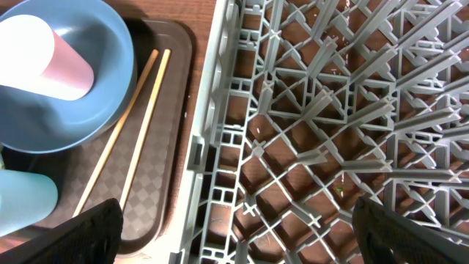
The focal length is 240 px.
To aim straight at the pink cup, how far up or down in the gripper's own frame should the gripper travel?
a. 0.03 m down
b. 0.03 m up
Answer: b
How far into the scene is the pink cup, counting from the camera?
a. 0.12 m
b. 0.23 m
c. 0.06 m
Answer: b
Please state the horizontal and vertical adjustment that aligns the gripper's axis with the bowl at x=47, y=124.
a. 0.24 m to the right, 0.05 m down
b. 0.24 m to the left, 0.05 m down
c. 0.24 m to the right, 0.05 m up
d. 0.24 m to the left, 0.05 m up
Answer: b
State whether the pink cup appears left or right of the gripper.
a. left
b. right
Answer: a
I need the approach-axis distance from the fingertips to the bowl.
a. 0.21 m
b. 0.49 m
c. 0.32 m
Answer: a
